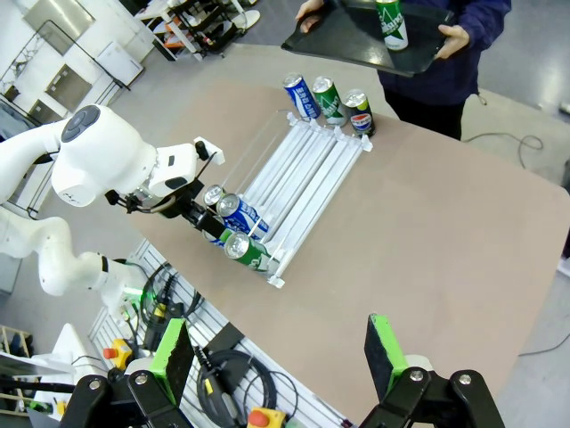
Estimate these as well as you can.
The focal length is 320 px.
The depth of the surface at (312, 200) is 28.0 in.
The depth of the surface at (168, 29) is 109.8 in.
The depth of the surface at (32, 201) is 140.2 in.
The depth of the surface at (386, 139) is 27.4 in.
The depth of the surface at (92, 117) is 14.5 in.
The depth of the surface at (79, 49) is 121.8 in.
